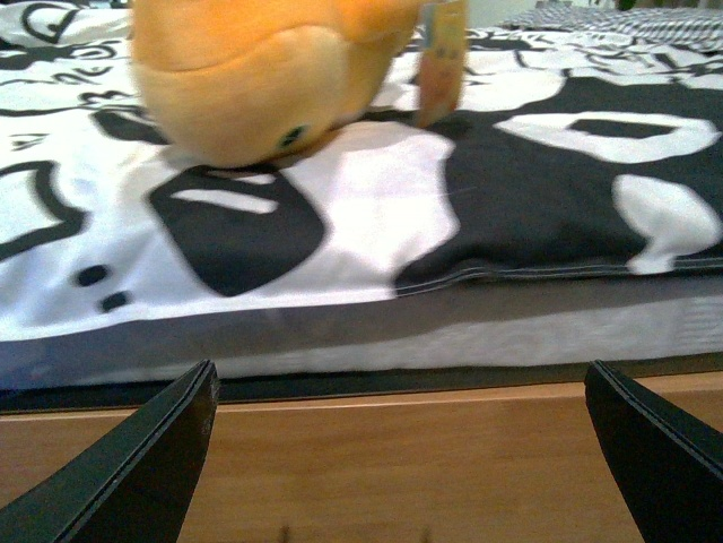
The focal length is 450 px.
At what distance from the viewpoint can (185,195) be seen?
0.701 feet

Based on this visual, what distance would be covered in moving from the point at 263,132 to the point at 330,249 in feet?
0.234

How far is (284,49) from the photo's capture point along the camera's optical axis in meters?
0.192

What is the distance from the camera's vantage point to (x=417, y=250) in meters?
0.201

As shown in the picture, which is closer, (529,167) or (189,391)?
(189,391)

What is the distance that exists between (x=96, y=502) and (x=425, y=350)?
18.6 centimetres

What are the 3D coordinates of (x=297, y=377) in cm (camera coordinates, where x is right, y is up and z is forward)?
(-3.4, -5.3, 23.5)

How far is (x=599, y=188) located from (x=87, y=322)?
0.821 ft

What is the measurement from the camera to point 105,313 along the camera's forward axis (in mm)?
195

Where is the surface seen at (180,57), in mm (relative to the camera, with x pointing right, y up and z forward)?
(-78, 94, 191)

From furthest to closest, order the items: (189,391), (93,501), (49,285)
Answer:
(49,285) > (189,391) > (93,501)

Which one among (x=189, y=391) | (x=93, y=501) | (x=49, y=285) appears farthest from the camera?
(x=49, y=285)

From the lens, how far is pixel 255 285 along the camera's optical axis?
19.7cm

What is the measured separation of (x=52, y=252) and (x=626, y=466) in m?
0.214

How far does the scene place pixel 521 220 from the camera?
20.6 cm

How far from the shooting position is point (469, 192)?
0.223 m

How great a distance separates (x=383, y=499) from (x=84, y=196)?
225 millimetres

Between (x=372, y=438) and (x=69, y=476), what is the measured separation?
0.608 ft

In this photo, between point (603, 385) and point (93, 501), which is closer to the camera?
point (93, 501)

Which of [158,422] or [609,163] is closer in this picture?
[158,422]

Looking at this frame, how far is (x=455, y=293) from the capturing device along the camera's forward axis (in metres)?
0.213

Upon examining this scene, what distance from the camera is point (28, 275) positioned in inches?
7.40

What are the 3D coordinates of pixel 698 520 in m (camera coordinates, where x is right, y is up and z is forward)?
(0.053, -0.038, 0.070)
